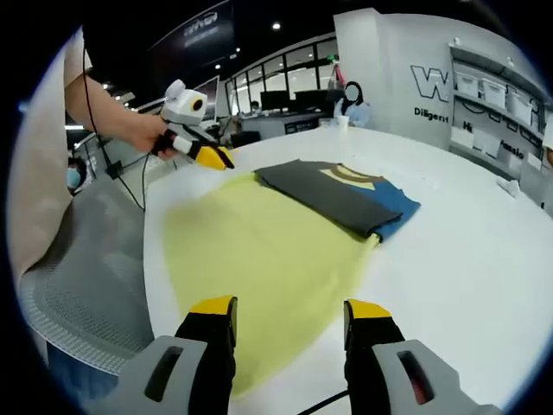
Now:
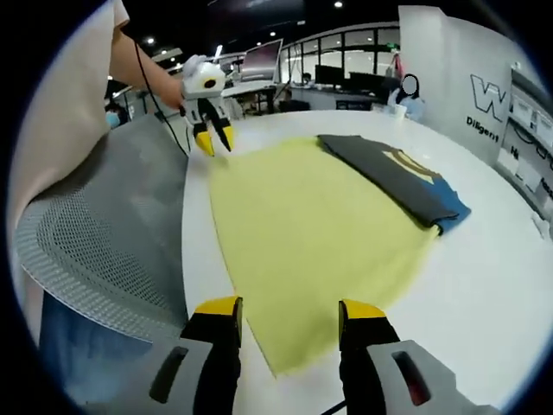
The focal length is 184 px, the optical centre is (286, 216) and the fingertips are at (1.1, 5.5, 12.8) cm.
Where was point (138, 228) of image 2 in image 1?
[113, 283]
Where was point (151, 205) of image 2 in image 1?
[121, 260]
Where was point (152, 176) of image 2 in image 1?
[119, 232]
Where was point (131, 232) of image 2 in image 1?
[108, 286]
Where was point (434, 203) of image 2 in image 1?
[373, 210]
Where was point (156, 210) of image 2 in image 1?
[126, 264]
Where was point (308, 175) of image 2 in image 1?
[245, 213]
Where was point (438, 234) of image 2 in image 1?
[378, 242]
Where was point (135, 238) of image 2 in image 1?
[112, 291]
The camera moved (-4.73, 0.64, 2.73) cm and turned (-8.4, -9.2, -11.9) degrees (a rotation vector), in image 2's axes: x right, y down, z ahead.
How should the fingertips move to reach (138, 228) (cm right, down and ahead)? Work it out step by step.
Match in image 1: (113, 283)
Lens distortion: too large to triangulate
Depth by eye ≈ 15.4 cm
Right of the camera ≈ -16.2 cm
Down from the camera ≈ 1.4 cm
Offset = (right, down, depth) - fingertips = (-16.2, 1.4, 15.4) - (1.1, 5.5, 12.8) = (-17.3, -4.1, 2.6) cm
If I closed now, would that point be between the fingertips? no
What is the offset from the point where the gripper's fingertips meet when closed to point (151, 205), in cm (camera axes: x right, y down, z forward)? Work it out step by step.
Match in image 1: (121, 260)
Lens distortion: too large to triangulate
Depth by eye ≈ 19.6 cm
Right of the camera ≈ -17.9 cm
Down from the camera ≈ -1.5 cm
Offset = (right, down, depth) - fingertips = (-17.9, -1.5, 19.6) - (1.1, 5.5, 12.8) = (-19.0, -7.0, 6.8) cm
If I closed now, would that point be between the fingertips? no
